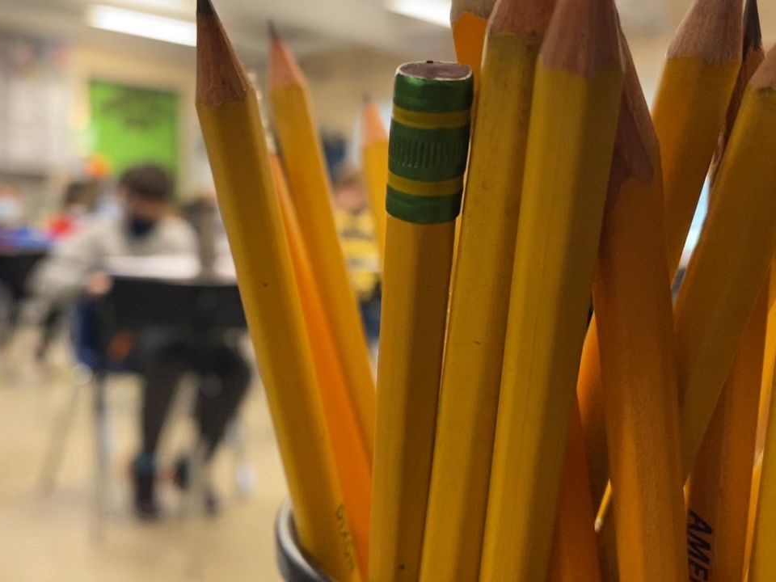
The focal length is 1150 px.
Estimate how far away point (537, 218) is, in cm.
13.0
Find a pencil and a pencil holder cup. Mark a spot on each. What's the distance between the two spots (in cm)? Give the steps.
Pencil: pixel (322, 231), depth ~ 15.0 cm
Pencil holder cup: pixel (293, 551), depth ~ 14.3 cm
Gap across the image ~ 4.0 cm
Depth gap = 15.0 - 14.3 = 0.7 cm
Distance = sqrt(gap across the image**2 + depth gap**2) = sqrt(4.0**2 + 0.7**2) = 4.1 cm
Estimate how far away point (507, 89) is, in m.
0.130
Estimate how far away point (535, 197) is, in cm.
13.0
